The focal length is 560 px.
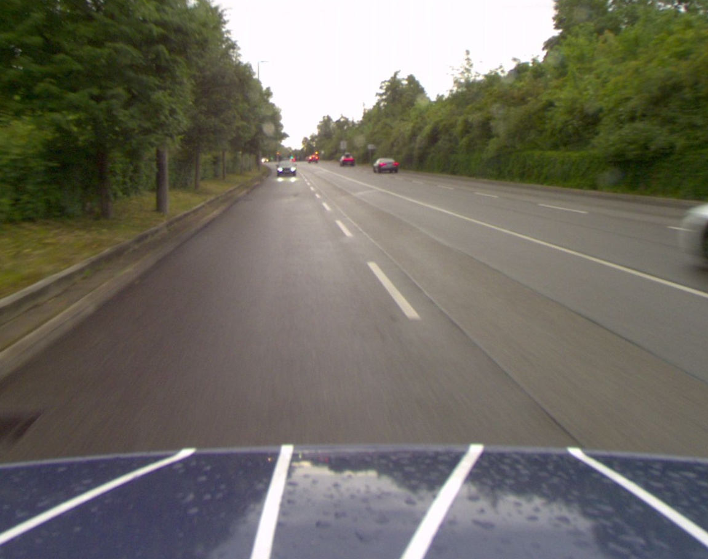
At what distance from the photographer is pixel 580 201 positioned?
18658mm

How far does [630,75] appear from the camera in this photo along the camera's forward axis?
1871 cm

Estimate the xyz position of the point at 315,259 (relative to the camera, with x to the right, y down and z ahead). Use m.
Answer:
(-0.69, -0.35, 9.30)

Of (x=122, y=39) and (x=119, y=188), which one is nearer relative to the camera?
(x=122, y=39)

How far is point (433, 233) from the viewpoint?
12102 mm

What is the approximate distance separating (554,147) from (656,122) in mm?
7592

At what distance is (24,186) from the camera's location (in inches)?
325

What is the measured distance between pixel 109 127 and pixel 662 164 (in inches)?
655

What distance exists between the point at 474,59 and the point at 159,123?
129 feet

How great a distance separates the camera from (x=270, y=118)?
39204 millimetres

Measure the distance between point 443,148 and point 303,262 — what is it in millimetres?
34930

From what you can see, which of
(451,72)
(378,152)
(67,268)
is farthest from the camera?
(378,152)

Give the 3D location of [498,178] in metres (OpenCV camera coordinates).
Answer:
(7.74, -5.65, 31.29)

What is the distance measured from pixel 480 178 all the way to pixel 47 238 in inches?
1100

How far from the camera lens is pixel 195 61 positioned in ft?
37.4

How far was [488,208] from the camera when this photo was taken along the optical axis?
17.3m

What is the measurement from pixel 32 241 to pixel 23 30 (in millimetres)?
3449

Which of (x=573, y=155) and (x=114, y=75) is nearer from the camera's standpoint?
(x=114, y=75)

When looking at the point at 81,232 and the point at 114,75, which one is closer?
the point at 114,75

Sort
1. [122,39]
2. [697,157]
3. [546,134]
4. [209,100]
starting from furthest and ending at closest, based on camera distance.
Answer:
[546,134]
[209,100]
[697,157]
[122,39]

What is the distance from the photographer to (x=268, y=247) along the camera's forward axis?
10875 millimetres

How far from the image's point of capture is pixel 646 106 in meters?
18.1

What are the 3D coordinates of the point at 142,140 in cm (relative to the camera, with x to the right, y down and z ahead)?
(-403, -258, 992)
